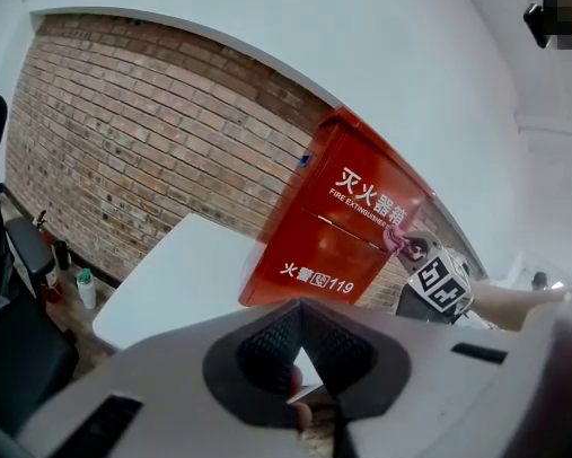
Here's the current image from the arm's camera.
- camera-nearest of the point at column 342, row 158 and the point at column 341, row 81: the point at column 342, row 158
- the point at column 379, row 152 depth from viewpoint: 31.4 cm
- the point at column 308, row 190 depth value: 33.6 cm
